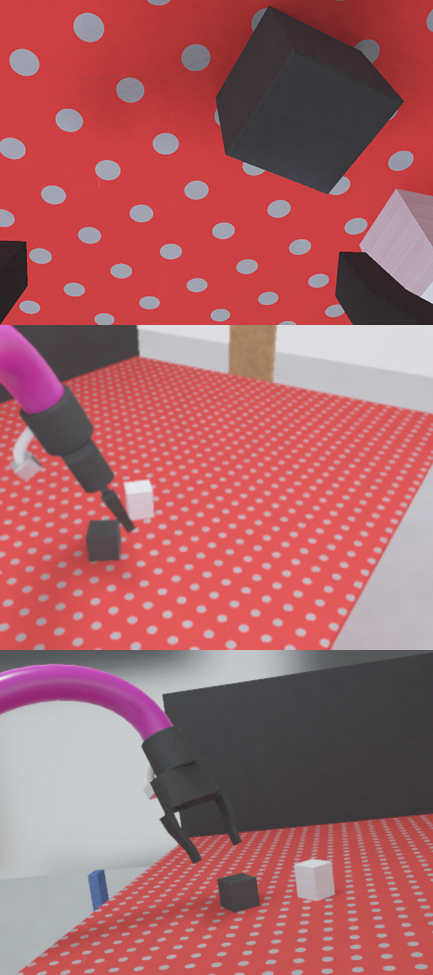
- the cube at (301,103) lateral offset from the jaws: right by 4.6 cm
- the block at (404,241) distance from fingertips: 16.5 cm
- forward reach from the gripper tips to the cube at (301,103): 4.5 cm
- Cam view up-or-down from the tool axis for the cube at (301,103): up
